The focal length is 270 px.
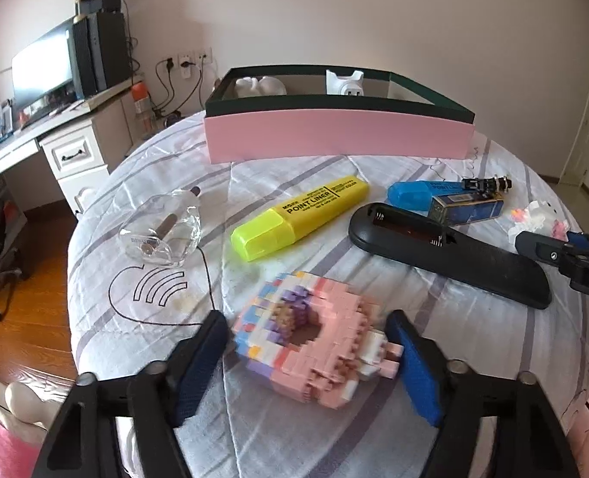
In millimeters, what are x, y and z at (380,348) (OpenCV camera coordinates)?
(31, 40, 88)

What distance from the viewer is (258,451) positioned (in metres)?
0.074

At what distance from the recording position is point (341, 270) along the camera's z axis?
139 millimetres

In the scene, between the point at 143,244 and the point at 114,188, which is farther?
the point at 114,188

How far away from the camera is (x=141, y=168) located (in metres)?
0.223

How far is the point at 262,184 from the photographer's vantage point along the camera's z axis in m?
0.199

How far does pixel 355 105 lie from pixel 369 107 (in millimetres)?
13

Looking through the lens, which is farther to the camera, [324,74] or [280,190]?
[324,74]

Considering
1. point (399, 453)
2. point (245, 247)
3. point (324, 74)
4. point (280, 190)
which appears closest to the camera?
point (399, 453)

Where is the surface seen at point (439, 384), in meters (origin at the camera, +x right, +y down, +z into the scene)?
(0.043, 0.044, 0.062)

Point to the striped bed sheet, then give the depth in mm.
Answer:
(310, 455), 73 mm

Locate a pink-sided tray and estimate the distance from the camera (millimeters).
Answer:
[336,137], 229 millimeters

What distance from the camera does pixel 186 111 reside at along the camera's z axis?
46.20 inches

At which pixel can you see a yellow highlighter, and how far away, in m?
[297, 218], 0.152 m

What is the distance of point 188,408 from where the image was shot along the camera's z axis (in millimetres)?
66

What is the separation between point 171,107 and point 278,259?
1.363 metres

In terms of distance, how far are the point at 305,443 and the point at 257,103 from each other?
0.228 meters

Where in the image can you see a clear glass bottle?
[164, 231]

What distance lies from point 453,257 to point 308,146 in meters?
0.159

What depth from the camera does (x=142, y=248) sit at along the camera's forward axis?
13.8 cm

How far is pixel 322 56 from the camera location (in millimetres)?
1094

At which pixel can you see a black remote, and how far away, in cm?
[448, 254], 13.2 cm
